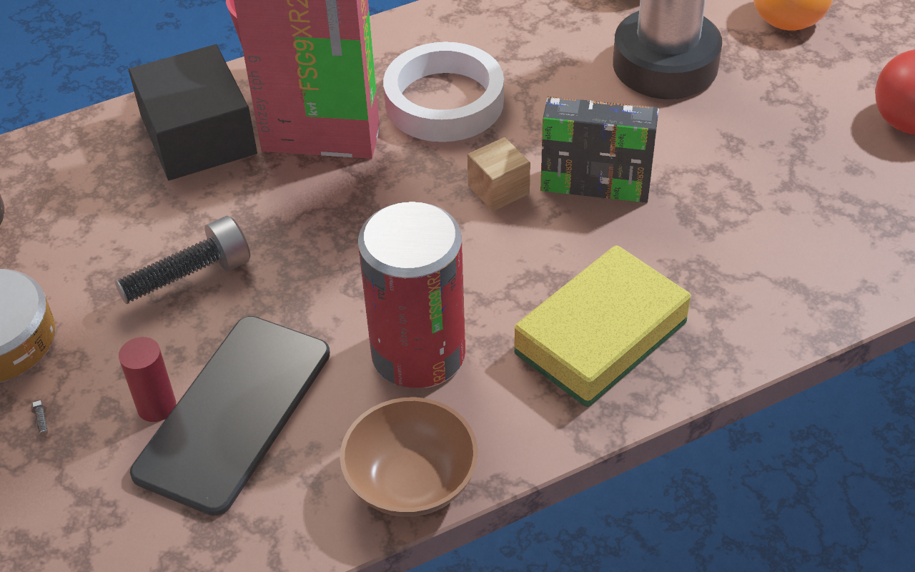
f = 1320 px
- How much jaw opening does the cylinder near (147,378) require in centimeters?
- 2.6 centimetres
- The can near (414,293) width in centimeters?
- 6.4 centimetres
